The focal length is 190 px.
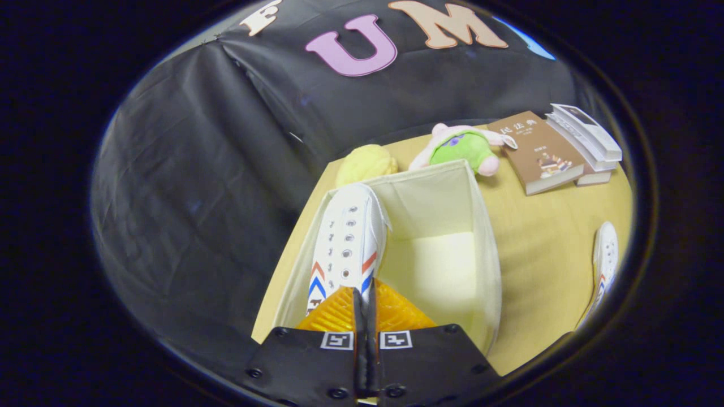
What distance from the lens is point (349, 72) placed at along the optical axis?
510 millimetres

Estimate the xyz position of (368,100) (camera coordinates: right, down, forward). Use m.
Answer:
(0.007, -0.489, 0.603)

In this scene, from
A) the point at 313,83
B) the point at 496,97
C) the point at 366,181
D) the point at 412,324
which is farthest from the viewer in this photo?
the point at 313,83

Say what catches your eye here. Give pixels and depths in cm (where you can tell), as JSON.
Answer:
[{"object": "storage box", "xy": [486, 249]}, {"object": "yellow plush ball", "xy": [366, 163], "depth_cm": 40.2}, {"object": "light wooden table", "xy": [543, 249]}, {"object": "white shoe", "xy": [346, 246], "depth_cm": 15.4}, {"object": "brown book", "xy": [537, 152]}]

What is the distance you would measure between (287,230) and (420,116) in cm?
74.6

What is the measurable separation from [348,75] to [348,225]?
707 millimetres

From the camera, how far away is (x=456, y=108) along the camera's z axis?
533 mm

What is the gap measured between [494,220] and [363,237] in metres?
0.258

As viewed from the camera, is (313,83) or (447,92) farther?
(313,83)

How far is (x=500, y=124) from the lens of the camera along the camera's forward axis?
35.8 cm

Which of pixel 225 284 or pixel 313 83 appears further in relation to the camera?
pixel 313 83

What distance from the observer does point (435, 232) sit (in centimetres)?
28.5

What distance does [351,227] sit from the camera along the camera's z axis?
164 mm

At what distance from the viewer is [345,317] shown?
90mm

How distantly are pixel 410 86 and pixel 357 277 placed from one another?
711 mm

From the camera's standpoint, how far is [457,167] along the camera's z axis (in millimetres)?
175

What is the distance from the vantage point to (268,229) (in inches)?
25.40

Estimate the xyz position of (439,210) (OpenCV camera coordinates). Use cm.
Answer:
(9.9, 0.0, 24.1)
